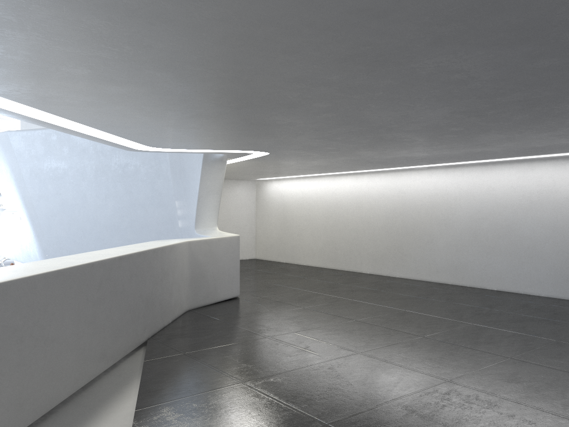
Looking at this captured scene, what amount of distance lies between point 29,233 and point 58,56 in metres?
19.0

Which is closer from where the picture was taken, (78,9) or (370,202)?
(78,9)

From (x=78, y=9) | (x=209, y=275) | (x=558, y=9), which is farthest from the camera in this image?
(x=209, y=275)

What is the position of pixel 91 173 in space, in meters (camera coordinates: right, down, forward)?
(-7.45, -1.54, 19.06)

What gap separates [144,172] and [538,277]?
43.8ft

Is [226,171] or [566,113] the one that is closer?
[566,113]

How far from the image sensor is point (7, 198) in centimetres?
4610

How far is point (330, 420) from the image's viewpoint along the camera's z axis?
222 inches

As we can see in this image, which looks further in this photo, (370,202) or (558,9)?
(370,202)

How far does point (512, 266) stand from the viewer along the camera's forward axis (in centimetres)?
1453

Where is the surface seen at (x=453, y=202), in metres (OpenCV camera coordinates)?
(5.49, -0.35, 15.99)

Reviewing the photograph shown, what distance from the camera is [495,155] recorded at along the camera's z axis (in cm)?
1294

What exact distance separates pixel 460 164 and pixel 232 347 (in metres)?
10.1

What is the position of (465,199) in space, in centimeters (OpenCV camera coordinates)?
(575, -43, 1566)

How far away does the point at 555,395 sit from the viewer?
254 inches

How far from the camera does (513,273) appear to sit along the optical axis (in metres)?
14.5

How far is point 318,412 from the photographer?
588 cm

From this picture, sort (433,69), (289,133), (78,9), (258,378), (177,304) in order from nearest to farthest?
1. (78,9)
2. (433,69)
3. (258,378)
4. (289,133)
5. (177,304)

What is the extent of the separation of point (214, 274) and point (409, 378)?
22.0 feet

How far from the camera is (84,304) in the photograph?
6.79 metres

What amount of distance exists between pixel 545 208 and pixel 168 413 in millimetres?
12043

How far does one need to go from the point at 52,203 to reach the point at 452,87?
18.1 metres

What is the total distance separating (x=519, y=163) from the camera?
14.3 m
